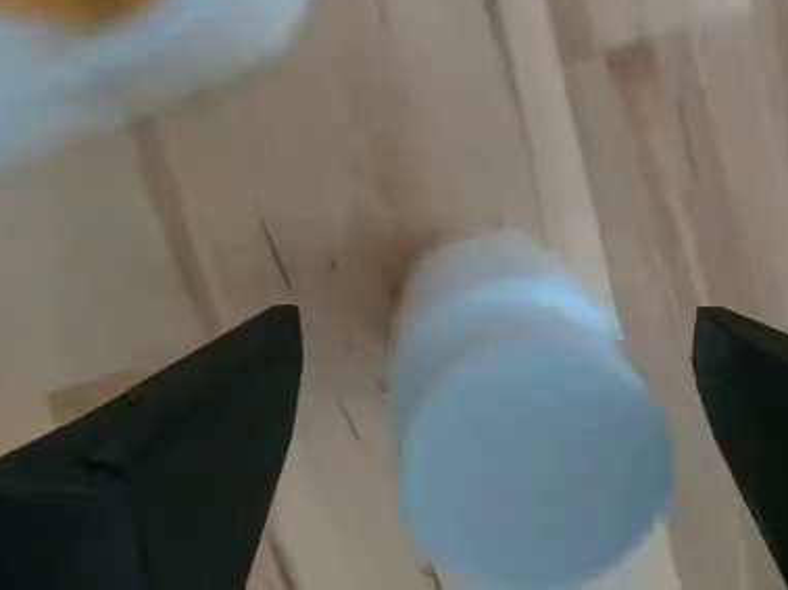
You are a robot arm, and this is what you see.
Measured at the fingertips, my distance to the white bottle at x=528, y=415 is 1.2 inches.
